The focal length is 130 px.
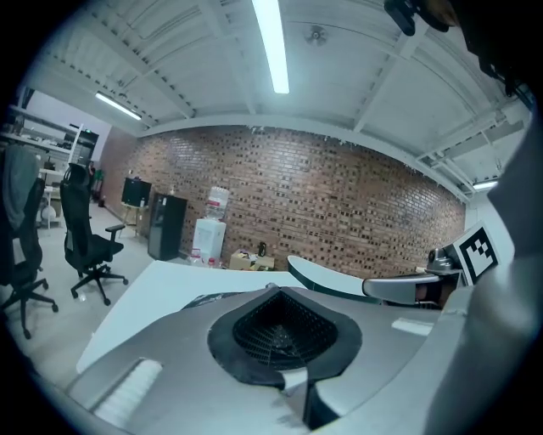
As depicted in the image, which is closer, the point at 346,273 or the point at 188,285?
the point at 188,285

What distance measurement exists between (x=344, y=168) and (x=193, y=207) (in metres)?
2.35

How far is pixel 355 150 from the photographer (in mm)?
1559

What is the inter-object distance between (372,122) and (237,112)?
2216 mm

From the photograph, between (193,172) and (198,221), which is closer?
(198,221)

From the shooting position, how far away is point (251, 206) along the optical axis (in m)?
1.76

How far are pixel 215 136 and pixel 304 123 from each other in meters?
1.45

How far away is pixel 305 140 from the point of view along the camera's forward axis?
1.65 meters

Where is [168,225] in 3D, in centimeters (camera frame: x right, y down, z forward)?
(-160.1, 8.5, 160.8)

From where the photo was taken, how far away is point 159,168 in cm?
200.8

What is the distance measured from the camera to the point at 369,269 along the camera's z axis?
1.54 meters

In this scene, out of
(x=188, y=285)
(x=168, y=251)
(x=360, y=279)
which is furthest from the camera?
(x=168, y=251)

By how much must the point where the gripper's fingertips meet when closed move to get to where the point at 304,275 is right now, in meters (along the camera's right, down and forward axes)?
(0.252, 0.444, 0.966)

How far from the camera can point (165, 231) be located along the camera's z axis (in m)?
1.56

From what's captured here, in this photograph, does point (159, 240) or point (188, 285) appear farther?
point (159, 240)

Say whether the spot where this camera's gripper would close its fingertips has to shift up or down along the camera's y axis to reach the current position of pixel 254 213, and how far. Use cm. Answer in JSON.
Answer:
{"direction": "up", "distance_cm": 13.9}

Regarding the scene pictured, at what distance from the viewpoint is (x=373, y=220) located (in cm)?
153.7

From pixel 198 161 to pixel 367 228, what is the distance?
2818mm

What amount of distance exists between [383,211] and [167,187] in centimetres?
362.8

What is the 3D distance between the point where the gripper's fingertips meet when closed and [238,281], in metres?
0.57

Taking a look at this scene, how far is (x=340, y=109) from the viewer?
1414 millimetres

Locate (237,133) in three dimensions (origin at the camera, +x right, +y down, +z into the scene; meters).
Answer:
(-0.588, -1.374, 1.782)

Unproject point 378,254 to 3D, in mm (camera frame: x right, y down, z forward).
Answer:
(1499, 499, 1525)

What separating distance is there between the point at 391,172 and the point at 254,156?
209.6 cm

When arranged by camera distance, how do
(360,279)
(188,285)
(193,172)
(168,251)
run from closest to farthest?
1. (188,285)
2. (360,279)
3. (168,251)
4. (193,172)

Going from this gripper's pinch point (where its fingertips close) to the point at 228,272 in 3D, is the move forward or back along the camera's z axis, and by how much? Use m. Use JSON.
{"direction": "forward", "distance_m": 0.535}

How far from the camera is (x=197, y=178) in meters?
1.88
